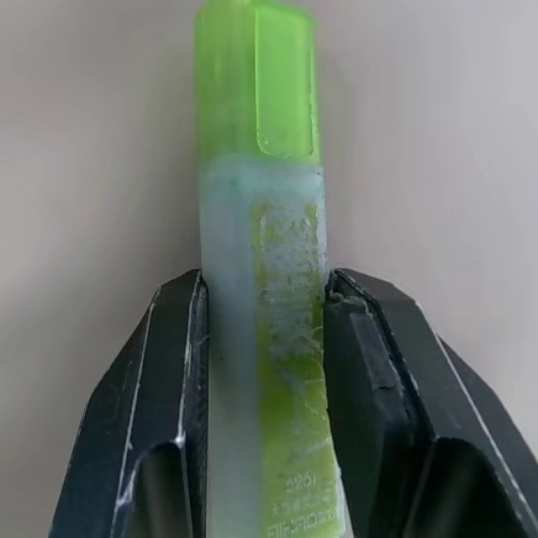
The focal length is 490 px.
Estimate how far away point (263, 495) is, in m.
0.09
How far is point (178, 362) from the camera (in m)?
0.07
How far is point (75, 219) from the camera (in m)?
0.10
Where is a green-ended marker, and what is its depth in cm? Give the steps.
Location: (273, 469)
Edges: (203, 266), (326, 263)
Size in the image = sqrt((326 - 203)**2 + (266 - 263)**2) = 123 px
Physical size ~ 2.3 cm
Distance from the camera = focal length * physical size / size in the image = 490 * 2.3 / 123 = 9.2 cm
